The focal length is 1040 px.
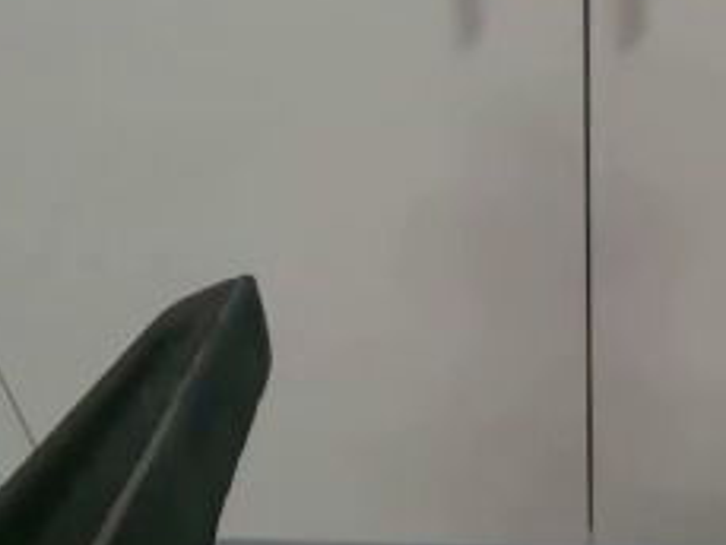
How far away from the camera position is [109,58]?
594 millimetres

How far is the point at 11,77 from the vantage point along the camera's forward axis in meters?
0.613

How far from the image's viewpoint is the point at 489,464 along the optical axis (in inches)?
28.48

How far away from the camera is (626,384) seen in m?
0.660

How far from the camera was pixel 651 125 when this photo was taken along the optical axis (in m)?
0.550

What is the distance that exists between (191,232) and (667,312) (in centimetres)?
29.1

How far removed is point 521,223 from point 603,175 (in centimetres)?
5.8

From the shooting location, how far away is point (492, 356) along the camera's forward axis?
0.666 metres

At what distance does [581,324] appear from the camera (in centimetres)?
63.7

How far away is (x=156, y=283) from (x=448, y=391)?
0.640ft

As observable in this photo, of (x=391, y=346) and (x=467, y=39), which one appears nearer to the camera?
(x=467, y=39)

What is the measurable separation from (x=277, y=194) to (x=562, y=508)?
1.023ft

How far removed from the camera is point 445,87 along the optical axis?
563 millimetres

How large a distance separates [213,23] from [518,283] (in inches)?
8.79

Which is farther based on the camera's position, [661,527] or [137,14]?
[661,527]

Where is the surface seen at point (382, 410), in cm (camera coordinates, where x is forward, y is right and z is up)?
(71.1, 1.4, -9.5)

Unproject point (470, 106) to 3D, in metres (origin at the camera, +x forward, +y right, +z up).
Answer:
(0.566, 0.059, 0.089)

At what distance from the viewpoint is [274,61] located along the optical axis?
574 millimetres

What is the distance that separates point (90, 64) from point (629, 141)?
0.292 metres

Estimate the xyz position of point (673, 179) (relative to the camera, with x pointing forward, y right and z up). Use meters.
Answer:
(0.565, 0.174, 0.053)
